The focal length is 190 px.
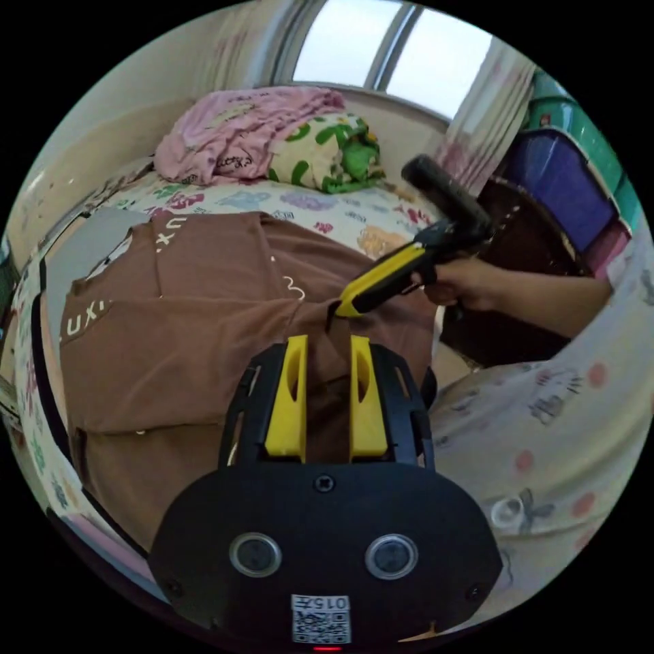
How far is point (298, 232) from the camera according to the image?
0.348 m

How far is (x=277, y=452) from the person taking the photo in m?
0.060

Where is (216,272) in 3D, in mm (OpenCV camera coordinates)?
(-170, -93, 253)

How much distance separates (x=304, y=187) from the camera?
0.542 metres

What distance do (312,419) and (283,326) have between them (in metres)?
0.114

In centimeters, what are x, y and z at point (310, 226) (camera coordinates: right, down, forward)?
(-4.1, -24.5, 39.5)

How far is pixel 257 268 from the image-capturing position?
27.2cm

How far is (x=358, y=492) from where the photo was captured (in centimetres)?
4.3

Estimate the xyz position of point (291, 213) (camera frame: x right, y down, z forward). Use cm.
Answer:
(-9.1, -29.7, 41.3)

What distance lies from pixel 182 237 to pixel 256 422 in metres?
0.396

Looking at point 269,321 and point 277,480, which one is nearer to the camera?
point 277,480

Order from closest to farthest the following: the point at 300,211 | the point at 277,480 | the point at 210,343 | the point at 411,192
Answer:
the point at 277,480, the point at 210,343, the point at 300,211, the point at 411,192

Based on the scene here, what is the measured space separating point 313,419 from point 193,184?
833mm

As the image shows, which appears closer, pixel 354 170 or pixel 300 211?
pixel 300 211

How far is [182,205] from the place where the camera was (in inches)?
14.52

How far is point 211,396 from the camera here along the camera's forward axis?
0.558 ft

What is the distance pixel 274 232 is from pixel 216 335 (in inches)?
9.40

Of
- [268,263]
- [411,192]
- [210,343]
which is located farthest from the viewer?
[411,192]

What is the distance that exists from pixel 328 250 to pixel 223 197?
390 mm

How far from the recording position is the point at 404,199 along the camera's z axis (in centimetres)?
71.0

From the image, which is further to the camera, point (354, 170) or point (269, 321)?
point (354, 170)

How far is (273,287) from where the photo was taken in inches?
10.18

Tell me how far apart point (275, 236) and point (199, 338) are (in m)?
0.238
